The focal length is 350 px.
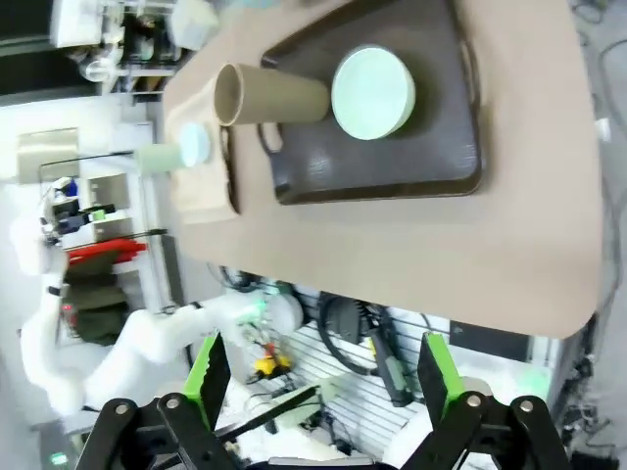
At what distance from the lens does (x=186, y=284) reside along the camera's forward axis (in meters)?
3.92

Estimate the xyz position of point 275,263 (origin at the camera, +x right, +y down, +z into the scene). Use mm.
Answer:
(-81, 46, 732)

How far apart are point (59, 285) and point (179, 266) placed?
333.5 cm

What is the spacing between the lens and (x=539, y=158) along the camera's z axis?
318 millimetres

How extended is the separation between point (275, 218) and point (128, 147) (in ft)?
12.91

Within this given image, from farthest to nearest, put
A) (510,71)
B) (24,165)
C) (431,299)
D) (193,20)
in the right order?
(24,165)
(193,20)
(431,299)
(510,71)

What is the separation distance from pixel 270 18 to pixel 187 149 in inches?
15.65

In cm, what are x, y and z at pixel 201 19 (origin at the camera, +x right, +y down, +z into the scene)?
(-85.0, -166.9, 220.5)

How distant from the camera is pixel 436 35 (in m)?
0.37

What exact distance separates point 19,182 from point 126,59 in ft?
6.90

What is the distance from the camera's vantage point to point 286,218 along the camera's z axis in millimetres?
673

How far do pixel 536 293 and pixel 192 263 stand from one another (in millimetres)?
3674

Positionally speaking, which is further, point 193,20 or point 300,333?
point 193,20

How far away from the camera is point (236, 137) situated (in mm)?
759

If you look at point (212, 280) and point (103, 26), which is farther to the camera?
point (212, 280)

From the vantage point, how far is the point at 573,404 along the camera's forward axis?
897 millimetres

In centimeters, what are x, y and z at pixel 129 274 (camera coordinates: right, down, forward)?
(-233.1, 41.3, 405.9)

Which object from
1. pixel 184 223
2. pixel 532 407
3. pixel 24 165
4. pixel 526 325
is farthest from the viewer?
pixel 24 165

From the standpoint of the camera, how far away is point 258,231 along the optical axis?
762mm

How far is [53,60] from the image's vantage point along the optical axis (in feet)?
9.78

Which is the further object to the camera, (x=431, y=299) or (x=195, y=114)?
(x=195, y=114)

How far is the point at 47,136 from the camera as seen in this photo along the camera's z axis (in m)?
3.16

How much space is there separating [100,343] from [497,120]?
14.170 feet
